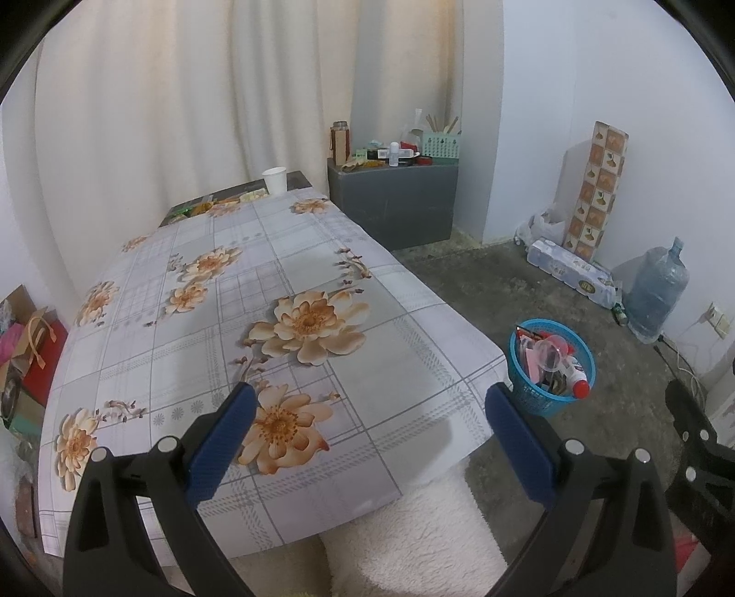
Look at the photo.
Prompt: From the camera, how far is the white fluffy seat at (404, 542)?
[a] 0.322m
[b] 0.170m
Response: [b] 0.170m

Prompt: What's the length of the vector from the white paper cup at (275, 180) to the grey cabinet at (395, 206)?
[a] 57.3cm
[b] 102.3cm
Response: [a] 57.3cm

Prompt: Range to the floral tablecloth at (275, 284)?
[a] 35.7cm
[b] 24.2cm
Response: [a] 35.7cm

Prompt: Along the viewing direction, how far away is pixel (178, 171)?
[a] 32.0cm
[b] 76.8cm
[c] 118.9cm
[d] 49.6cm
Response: [b] 76.8cm

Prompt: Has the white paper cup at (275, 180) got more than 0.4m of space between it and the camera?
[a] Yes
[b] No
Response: [a] Yes

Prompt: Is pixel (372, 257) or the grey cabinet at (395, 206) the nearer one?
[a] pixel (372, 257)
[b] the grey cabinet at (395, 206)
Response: [a] pixel (372, 257)

